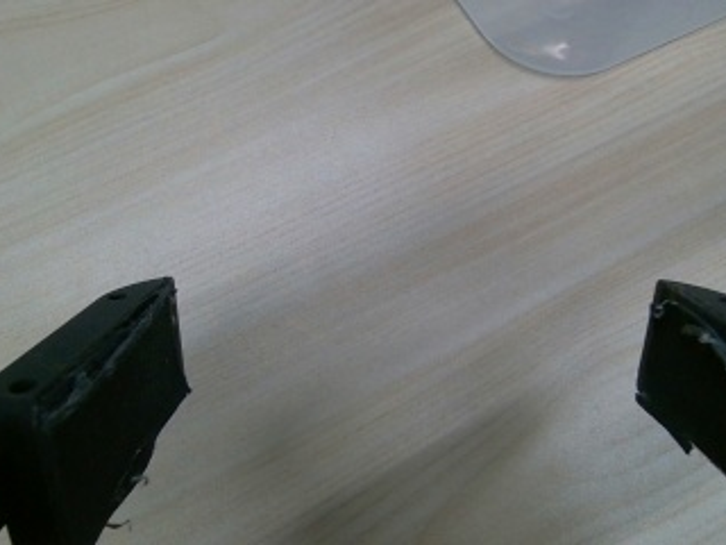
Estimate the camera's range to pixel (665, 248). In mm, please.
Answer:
138 millimeters
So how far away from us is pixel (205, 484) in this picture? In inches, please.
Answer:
4.8 inches
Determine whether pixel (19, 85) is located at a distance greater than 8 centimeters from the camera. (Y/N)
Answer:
Y
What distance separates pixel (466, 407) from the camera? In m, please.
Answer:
0.126 meters
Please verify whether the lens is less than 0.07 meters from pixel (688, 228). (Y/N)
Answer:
N
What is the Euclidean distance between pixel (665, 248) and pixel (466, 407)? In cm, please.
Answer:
7.3 centimeters
